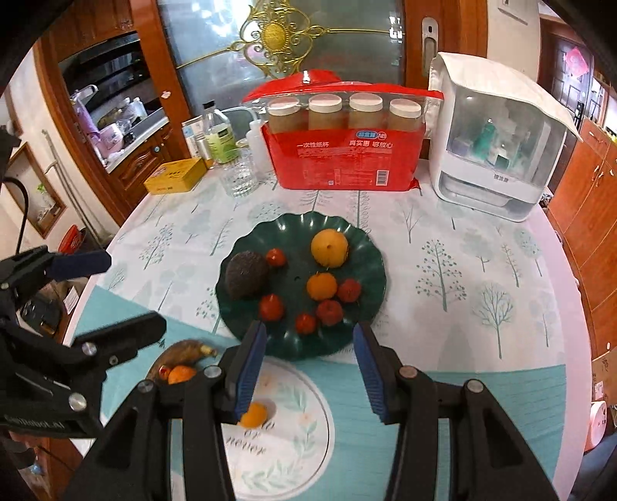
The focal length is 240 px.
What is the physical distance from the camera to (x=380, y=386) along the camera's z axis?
7.4 centimetres

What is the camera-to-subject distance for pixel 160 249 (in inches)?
16.97

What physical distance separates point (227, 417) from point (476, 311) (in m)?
0.35

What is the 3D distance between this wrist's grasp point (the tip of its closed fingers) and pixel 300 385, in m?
0.17

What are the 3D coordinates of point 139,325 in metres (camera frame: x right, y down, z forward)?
(-0.083, 0.030, 0.090)

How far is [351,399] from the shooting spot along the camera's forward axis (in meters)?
0.25

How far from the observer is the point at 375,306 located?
0.28m

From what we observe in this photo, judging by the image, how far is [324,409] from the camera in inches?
9.55

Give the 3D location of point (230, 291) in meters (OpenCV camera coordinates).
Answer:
(-0.109, 0.036, 0.309)

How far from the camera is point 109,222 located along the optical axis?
1.08m

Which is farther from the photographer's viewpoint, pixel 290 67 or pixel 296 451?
pixel 290 67

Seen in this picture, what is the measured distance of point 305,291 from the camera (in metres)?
0.33

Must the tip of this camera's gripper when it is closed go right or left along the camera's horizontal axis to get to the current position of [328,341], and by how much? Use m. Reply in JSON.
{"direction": "right", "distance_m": 0.022}

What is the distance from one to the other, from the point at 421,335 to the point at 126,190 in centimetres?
160.4

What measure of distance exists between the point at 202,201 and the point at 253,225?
0.18 metres

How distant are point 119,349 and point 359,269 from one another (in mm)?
305

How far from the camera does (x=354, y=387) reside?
0.832 ft

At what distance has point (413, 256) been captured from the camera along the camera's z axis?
1.151 feet

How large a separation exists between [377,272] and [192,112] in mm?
690

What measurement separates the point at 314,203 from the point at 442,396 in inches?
16.53

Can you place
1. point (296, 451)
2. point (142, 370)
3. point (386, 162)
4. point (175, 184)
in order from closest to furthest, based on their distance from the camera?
point (296, 451)
point (142, 370)
point (386, 162)
point (175, 184)

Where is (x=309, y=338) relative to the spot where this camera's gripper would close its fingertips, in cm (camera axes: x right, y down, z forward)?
(-0.1, 5.6, 15.8)

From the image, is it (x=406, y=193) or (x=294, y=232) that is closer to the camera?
(x=294, y=232)

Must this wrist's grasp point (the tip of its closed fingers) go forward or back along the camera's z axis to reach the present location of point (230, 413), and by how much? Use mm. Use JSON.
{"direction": "back", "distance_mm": 65}

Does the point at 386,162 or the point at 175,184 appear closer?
the point at 386,162

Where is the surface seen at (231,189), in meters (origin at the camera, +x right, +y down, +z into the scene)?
(-0.171, -0.168, 0.481)

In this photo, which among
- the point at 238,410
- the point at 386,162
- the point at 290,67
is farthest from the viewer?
the point at 290,67
